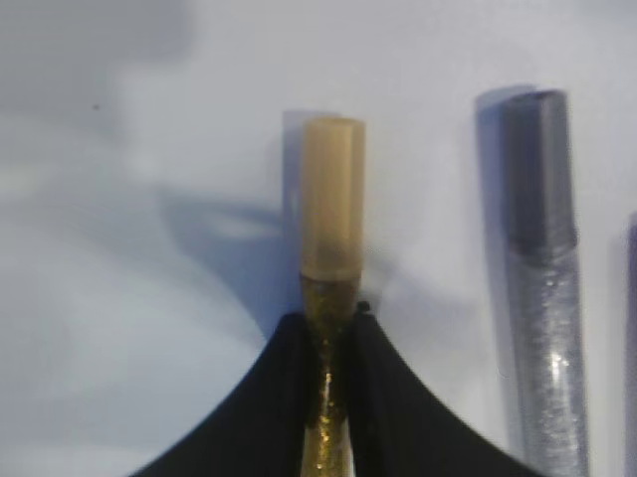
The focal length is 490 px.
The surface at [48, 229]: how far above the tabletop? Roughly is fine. about 0cm
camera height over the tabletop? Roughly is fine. about 10cm
